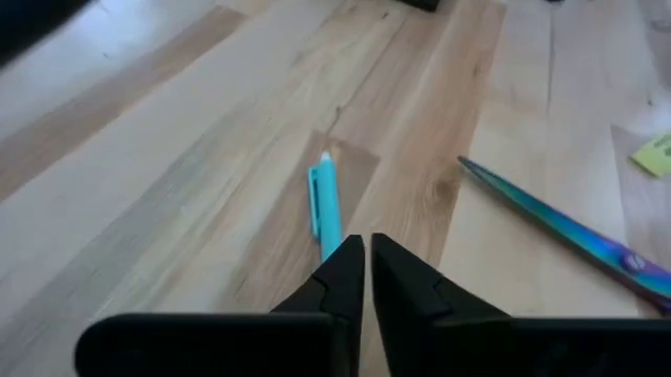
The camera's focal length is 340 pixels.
[request] How far does the spot at pixel (471, 332) lie from the point of view of this shot (mm)? Roughly is fine. Return JSON.
[reply] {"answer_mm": 43}
[request] Tell me the distance from the viewpoint to the spot at pixel (401, 248). Answer in mm. Roughly is fine. Return JSON.
[reply] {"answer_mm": 93}
[request] Tell me the depth offset from the spot at pixel (69, 207) to the spot at pixel (542, 72). Answer in mm. Roughly is fine. Return JSON.
[reply] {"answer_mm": 121}
[request] Would you say the spot at pixel (436, 172) sits under 90 mm away from the camera? Return JSON.
[reply] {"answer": false}
